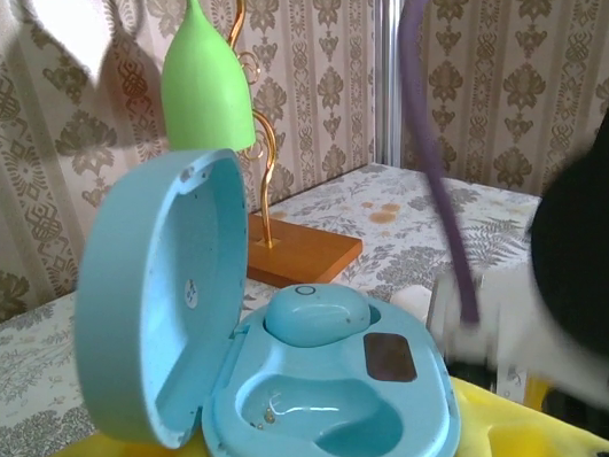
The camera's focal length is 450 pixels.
Operator: Estimate depth: the open pale blue charging case located at x=334, y=426. I need it in mm. A rough figure will do. Reply in plain English.
Robot: The open pale blue charging case located at x=334, y=426 lies at roughly 64 millimetres from the camera.
Operator: Which of the two, the point at x=18, y=142 or the point at x=531, y=411, is further from the camera? Reply in plain English.
Robot: Comparing how far the point at x=18, y=142 and the point at x=531, y=411 are from the camera, the farther is the point at x=18, y=142.
Operator: How much distance lies between the open pale blue charging case located at x=334, y=426 and the point at x=28, y=185, point to point in mm? A rough figure will do. Reply in plain English.
Robot: The segment joining the open pale blue charging case located at x=334, y=426 and the point at x=28, y=185 has a length of 531 millimetres.
Operator: Work out how far the point at x=258, y=403 is from the camera's viewpoint. I need it in mm. A rough figure will do. Reply in plain English.
Robot: From where the picture was taken, the point at x=258, y=403 is about 67 millimetres away.
Operator: How far does the camera sit from the point at x=254, y=161 in mm? A rough figure will do. Reply in plain English.
Robot: In this image, the depth of the point at x=254, y=161 is roughly 710 millimetres.
Operator: Ranking the point at x=28, y=185 and the point at x=374, y=320 by distance from the camera, which comes out farther? Reply in plain English.
Robot: Of the pair the point at x=28, y=185 and the point at x=374, y=320, the one farther out is the point at x=28, y=185.
Operator: I'd like the distance from the camera to the point at x=154, y=368. I need it in mm. A rough figure will do. Reply in plain English.
Robot: The point at x=154, y=368 appears at a camera distance of 66 millimetres.
